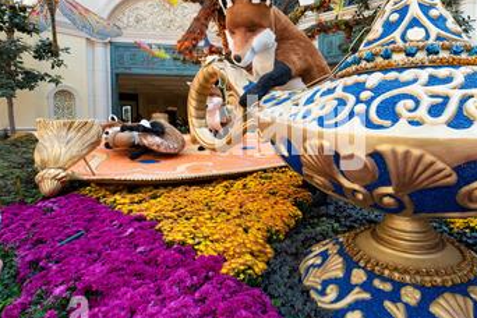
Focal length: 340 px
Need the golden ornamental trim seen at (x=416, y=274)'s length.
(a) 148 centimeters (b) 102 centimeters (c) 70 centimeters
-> (b) 102 centimeters
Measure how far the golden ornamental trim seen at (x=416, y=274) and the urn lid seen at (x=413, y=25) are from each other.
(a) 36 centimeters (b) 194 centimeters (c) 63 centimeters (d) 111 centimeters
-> (b) 194 centimeters
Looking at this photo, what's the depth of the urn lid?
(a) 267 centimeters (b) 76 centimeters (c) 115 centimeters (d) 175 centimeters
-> (a) 267 centimeters
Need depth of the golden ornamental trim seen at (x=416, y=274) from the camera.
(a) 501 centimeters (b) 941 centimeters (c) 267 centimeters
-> (c) 267 centimeters
